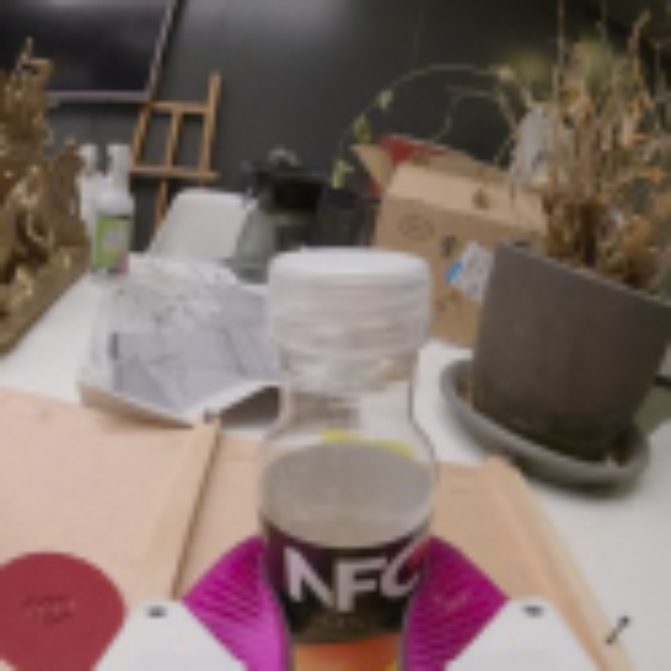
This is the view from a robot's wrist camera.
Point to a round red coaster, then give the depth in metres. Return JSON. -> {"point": [50, 614], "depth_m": 0.180}
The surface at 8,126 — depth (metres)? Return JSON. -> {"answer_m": 0.515}
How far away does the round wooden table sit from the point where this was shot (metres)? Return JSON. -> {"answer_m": null}
